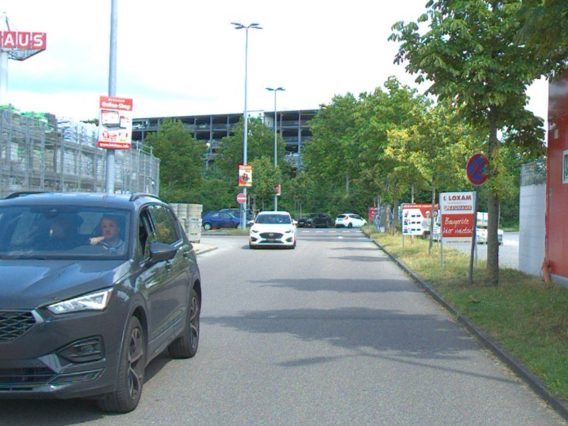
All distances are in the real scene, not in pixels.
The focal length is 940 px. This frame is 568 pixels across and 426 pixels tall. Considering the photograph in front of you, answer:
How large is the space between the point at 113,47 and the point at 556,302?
14.7 meters

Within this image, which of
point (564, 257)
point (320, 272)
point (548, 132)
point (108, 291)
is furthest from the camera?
point (320, 272)

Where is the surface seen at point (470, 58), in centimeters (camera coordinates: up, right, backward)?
(255, 320, -1606)

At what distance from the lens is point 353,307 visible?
15.3 meters

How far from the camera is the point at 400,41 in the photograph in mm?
16769

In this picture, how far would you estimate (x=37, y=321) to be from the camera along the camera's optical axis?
717 cm

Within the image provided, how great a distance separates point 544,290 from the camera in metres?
14.9

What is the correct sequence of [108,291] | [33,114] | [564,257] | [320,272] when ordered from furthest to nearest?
1. [33,114]
2. [320,272]
3. [564,257]
4. [108,291]

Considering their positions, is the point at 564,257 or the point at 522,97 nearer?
the point at 564,257

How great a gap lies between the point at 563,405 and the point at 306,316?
693 centimetres

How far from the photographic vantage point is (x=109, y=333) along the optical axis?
724 cm

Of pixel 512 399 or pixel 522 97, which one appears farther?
pixel 522 97

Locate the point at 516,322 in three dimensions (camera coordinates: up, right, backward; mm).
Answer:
(-1311, 2919, -11664)

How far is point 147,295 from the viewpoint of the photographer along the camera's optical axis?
7.62 m

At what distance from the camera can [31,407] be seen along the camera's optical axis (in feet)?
24.6

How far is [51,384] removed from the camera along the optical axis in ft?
22.9

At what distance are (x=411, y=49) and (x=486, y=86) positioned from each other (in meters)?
1.50

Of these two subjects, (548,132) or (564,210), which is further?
(548,132)

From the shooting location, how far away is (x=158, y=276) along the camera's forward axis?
8284mm

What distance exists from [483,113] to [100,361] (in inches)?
491

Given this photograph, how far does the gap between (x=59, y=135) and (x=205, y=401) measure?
93.0ft

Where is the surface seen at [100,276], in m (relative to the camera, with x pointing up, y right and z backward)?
(-0.46, -1.39, -7.43)

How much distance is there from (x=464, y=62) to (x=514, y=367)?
8.55 metres
